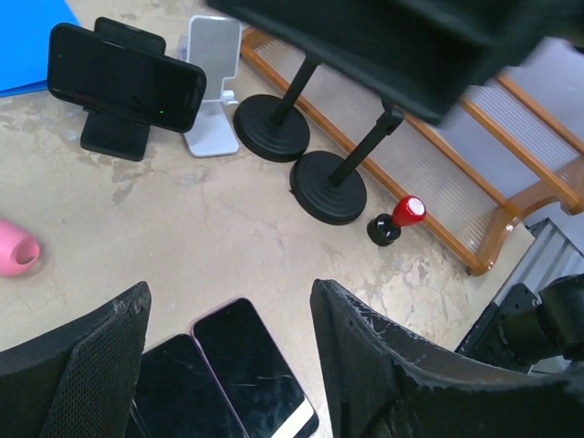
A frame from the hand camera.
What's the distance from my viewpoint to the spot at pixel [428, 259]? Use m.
around 0.563m

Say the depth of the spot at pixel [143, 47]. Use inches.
around 14.5in

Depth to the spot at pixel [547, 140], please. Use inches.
around 22.7in

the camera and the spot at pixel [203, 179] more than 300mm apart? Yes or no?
yes

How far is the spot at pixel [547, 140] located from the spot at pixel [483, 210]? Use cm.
around 14.1cm

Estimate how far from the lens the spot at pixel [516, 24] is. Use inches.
around 3.8in

